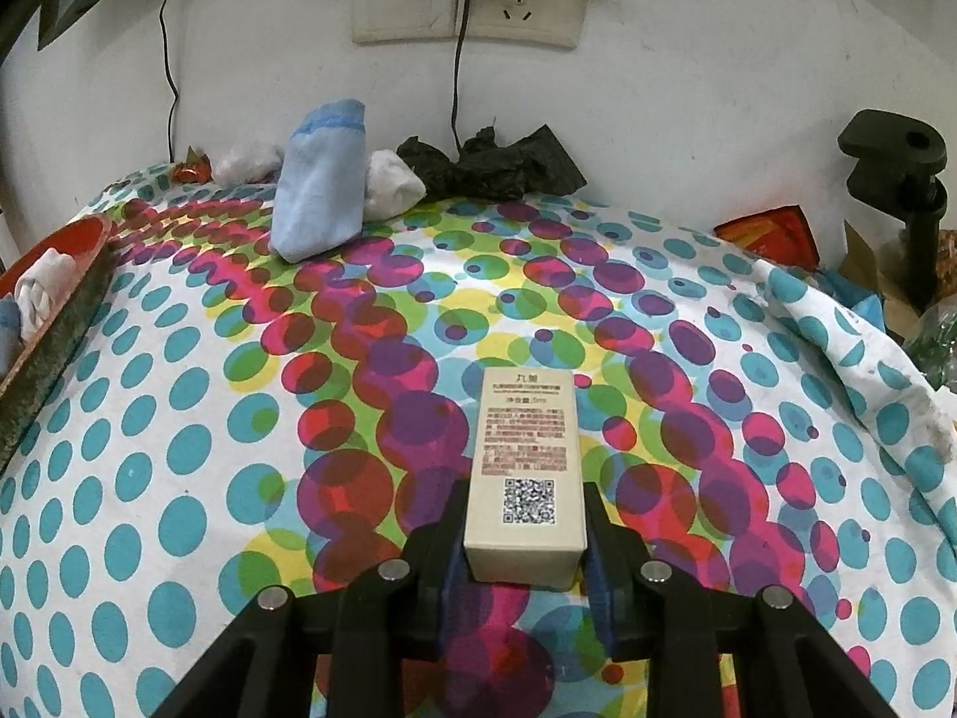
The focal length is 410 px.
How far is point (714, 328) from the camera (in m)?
0.203
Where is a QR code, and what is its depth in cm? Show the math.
Pixel: (528, 498)
Edge pixels: (504, 501), (554, 501)
Size in the image = 554 - 504 = 50 px
Actual size ≈ 1.3 cm
Distance = focal length · actual size / size in the image = 410 · 1.3 / 50 = 10.7 cm
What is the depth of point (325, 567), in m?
0.108
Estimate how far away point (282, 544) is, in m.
0.109
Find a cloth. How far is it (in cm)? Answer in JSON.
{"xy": [318, 217], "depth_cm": 19.1}
